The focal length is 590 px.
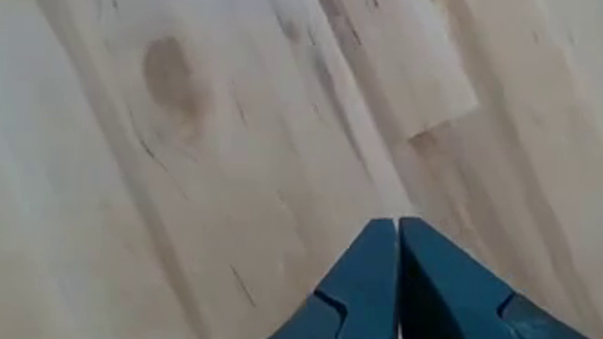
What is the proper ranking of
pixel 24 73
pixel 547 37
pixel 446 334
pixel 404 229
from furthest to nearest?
pixel 547 37
pixel 24 73
pixel 404 229
pixel 446 334

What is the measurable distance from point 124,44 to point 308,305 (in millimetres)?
178

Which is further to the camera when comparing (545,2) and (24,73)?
(545,2)

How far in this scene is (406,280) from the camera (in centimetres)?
8.7

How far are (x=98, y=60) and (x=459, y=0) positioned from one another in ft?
0.476

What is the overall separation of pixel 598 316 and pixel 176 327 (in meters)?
0.165

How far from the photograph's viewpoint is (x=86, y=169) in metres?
0.220

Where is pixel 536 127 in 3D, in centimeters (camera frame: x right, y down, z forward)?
(9.8, -1.7, 23.7)

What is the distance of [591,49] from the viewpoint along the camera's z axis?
9.57 inches

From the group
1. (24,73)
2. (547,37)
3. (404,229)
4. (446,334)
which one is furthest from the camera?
(547,37)

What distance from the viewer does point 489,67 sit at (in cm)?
23.8

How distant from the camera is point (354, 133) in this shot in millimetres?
230

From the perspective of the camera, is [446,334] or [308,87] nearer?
[446,334]

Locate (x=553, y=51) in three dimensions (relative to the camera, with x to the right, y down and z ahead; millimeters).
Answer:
(107, -50, 241)

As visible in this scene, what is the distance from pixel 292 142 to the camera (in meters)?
0.228

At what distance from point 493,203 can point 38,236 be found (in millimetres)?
170

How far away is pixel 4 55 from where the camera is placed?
22.1 centimetres

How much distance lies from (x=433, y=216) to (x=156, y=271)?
106 mm

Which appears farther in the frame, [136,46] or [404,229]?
[136,46]

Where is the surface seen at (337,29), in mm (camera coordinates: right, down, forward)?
(15, -56, 233)

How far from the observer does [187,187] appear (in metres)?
0.222

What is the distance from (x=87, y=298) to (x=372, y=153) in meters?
0.116

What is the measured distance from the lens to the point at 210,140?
0.225 metres
